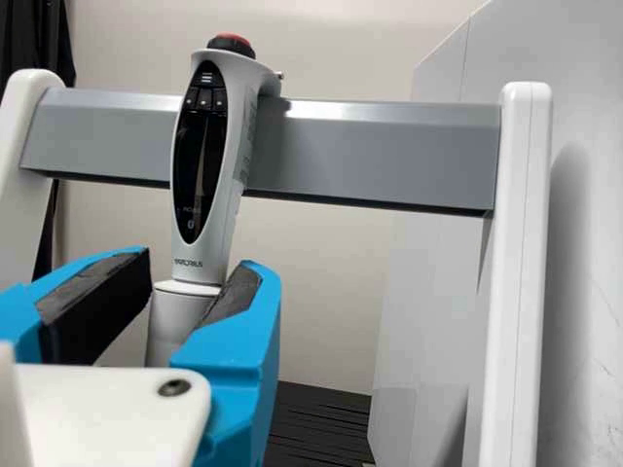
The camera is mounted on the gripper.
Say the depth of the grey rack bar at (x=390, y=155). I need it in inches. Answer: 7.7 inches.
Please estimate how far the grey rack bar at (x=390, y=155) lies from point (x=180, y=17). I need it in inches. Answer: 36.7 inches.
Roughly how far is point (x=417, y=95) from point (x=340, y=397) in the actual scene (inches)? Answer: 17.7 inches.
